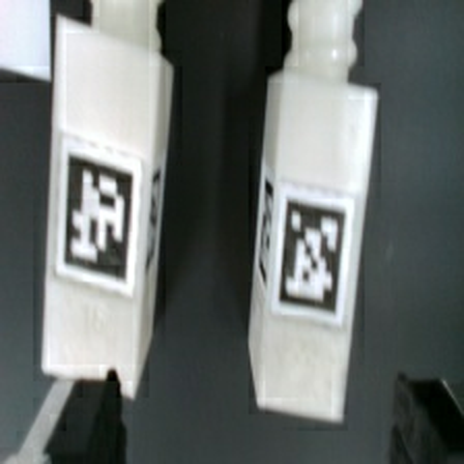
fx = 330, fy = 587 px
Prompt: What width must the gripper clear to close on the black-and-white marker tag @ x=98, y=187 in centimetres?
Response: 2.3 centimeters.

Prompt: Could you estimate how far the black-and-white marker tag @ x=98, y=187 is from the camera in centimetres?
Response: 10.0 centimeters.

